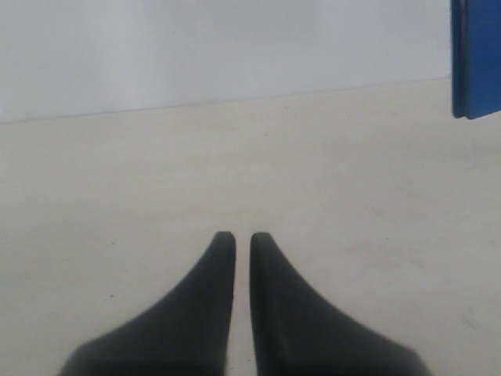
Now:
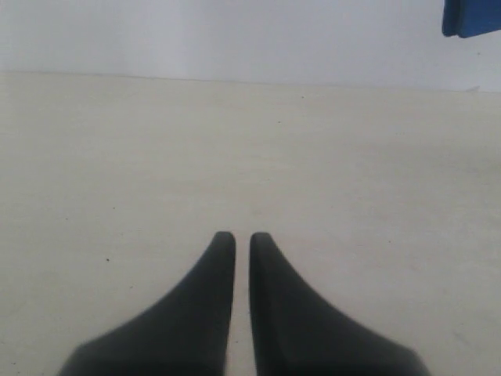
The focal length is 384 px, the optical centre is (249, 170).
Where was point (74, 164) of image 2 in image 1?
[67, 207]
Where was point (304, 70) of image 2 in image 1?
[282, 81]
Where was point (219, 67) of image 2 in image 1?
[200, 91]
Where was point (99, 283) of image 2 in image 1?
[101, 324]
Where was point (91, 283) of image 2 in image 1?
[92, 325]
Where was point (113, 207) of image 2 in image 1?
[109, 245]
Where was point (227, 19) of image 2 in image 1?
[200, 44]
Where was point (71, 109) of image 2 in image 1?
[60, 153]
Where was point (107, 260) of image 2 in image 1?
[107, 299]
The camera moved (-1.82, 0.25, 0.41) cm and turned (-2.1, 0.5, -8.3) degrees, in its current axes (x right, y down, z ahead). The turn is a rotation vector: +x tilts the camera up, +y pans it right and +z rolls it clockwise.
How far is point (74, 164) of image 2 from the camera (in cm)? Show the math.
In image 1: (67, 207)
Lens distortion: small
Corrected for the turn = (67, 207) rotated by (2.1, -0.5, 8.3) degrees = (61, 166)
Parallax in x = 61 - 74 = -13 px
Pixels from centre = 61 - 249 = -188 px
Depth = (focal length * move right - pixels from centre * move ahead) / parallax = (384 * (-1.82) - (-188) * 0.41) / (-13) = (-698.88 - (-77.08)) / (-13) = -621.8 / (-13) = 47.8 cm
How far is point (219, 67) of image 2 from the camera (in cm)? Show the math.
In image 1: (200, 91)
Lens distortion: small
Corrected for the turn = (200, 91) rotated by (2.1, -0.5, 8.3) degrees = (209, 70)
Parallax in x = 209 - 219 = -10 px
Pixels from centre = 209 - 249 = -40 px
Depth = (focal length * move right - pixels from centre * move ahead) / parallax = (384 * (-1.82) - (-40) * 0.41) / (-10) = (-698.88 - (-16.4)) / (-10) = -682.48 / (-10) = 68.2 cm
